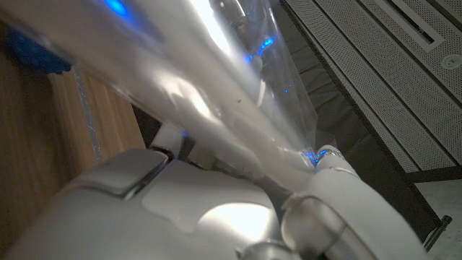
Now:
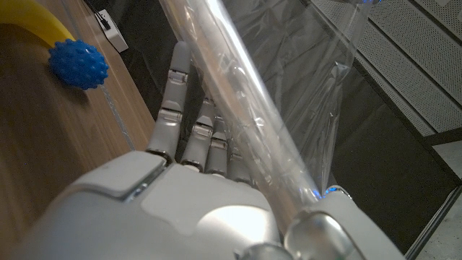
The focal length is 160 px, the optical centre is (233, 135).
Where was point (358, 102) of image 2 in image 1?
[345, 130]
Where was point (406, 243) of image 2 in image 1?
out of view
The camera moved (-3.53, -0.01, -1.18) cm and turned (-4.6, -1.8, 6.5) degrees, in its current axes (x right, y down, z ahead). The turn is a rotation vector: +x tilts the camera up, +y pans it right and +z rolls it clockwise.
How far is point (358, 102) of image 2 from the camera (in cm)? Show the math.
In image 1: (345, 130)
Lens distortion: small
Corrected for the turn = (345, 130) rotated by (4.6, 1.8, -6.5) degrees = (352, 103)
Shift in x = 352 - 358 = -6 px, too small to triangulate
Depth ≈ 66.8 cm
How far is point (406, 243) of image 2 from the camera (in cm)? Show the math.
In image 1: out of view, so can't triangulate
Depth ≈ 54.7 cm
